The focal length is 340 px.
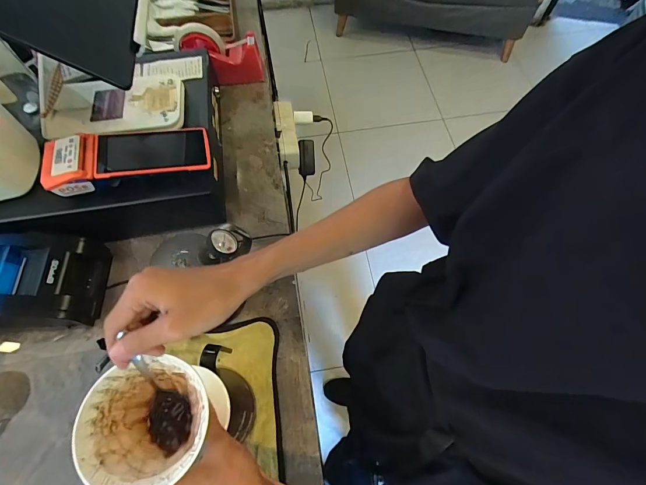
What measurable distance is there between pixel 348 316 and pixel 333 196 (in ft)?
3.141

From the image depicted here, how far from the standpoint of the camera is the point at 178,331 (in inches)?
10.84

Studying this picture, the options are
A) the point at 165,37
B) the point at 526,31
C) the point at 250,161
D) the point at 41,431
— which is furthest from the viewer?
the point at 526,31

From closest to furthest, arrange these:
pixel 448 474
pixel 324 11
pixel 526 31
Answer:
1. pixel 448 474
2. pixel 526 31
3. pixel 324 11

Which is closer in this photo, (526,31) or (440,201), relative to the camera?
(440,201)

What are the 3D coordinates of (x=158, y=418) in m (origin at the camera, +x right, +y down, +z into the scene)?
(-0.168, 0.180, 0.343)

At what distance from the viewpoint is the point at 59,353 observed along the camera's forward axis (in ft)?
1.620

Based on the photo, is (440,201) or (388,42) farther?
(388,42)

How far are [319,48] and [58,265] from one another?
1.948 m

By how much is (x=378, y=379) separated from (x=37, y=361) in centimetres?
49.4

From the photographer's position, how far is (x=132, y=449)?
1.029 feet

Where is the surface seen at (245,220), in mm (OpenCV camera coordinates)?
(-138, -40, 593)

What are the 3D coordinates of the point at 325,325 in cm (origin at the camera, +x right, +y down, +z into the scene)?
(1.1, 35.5, 143.3)

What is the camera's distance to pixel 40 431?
1.479 ft

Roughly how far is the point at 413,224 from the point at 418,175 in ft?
0.198

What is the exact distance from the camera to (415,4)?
1.979 meters

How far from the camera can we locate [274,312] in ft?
1.701

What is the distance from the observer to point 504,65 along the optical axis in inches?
85.15

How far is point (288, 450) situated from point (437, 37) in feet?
7.719

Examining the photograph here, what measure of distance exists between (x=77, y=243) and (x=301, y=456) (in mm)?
442

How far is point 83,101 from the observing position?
531mm

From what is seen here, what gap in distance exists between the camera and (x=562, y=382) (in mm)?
199

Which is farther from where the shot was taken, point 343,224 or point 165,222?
point 165,222
